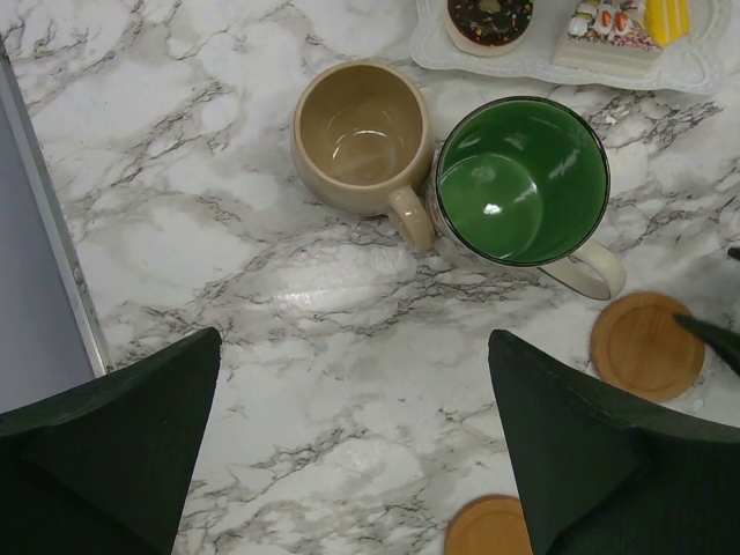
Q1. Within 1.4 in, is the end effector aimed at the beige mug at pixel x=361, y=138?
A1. no

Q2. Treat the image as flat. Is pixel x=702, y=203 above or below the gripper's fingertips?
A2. above

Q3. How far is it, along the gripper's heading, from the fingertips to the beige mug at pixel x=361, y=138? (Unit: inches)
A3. roughly 9.7 in

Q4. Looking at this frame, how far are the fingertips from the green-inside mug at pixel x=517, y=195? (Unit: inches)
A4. roughly 10.2 in

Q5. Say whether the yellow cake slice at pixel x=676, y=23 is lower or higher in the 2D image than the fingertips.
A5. higher

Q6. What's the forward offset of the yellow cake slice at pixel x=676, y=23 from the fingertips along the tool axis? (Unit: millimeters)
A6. roughly 304 mm

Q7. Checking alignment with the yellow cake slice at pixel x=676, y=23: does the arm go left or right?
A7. right

